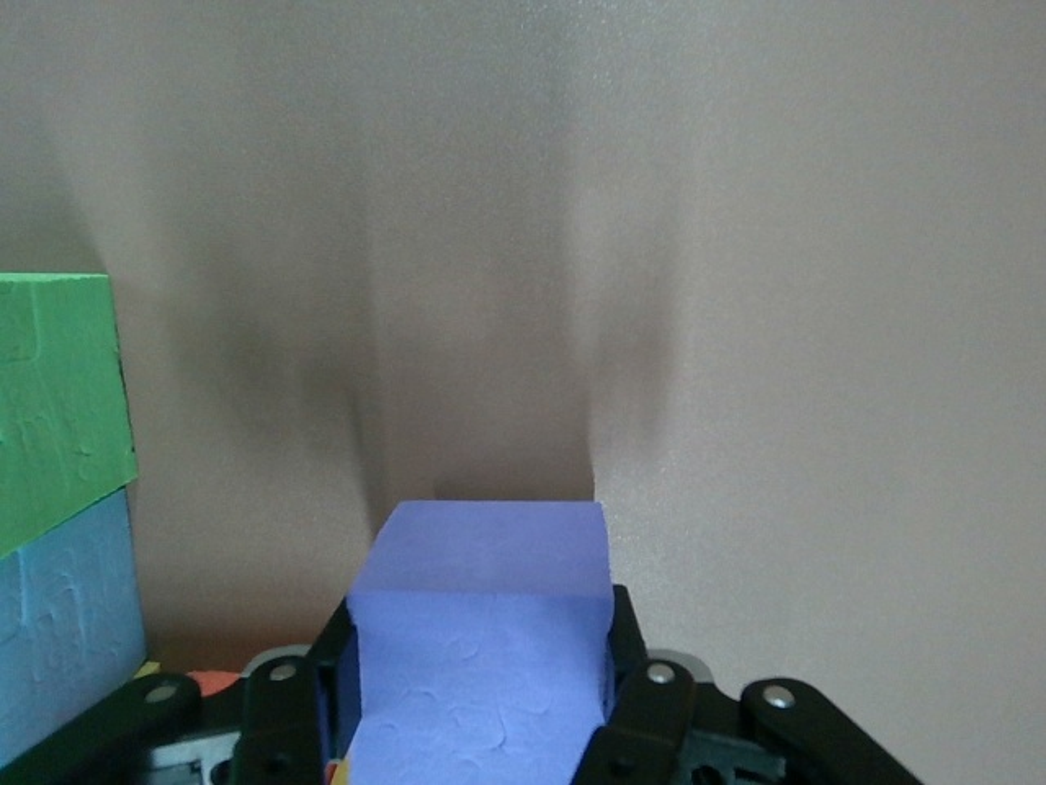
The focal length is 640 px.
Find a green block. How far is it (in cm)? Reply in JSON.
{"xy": [56, 403], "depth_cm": 16.0}
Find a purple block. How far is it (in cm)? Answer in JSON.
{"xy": [478, 646], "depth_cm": 13.0}
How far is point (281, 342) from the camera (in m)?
0.18
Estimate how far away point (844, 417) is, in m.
0.19
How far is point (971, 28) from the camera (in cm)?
16.5
